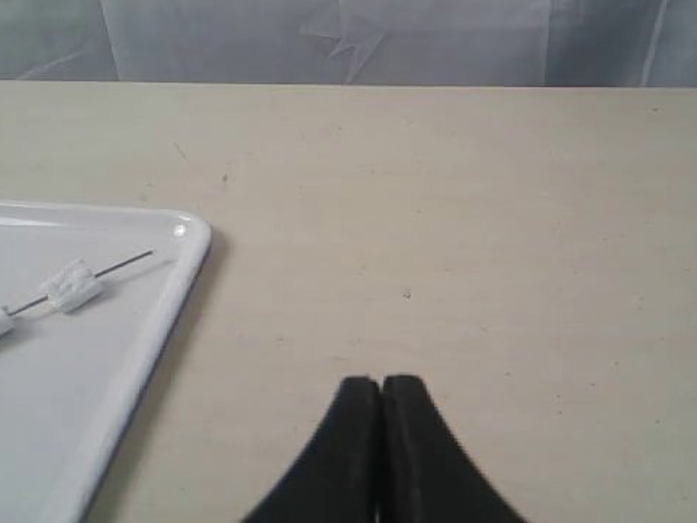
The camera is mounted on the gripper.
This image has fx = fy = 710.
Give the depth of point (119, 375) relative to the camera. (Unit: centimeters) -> 36.6 cm.
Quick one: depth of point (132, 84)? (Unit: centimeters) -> 67.2 cm.
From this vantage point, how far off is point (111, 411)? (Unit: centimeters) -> 34.3 cm.
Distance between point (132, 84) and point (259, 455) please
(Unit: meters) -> 0.454 m.
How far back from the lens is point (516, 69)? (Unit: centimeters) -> 75.8 cm.
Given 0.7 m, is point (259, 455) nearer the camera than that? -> Yes.
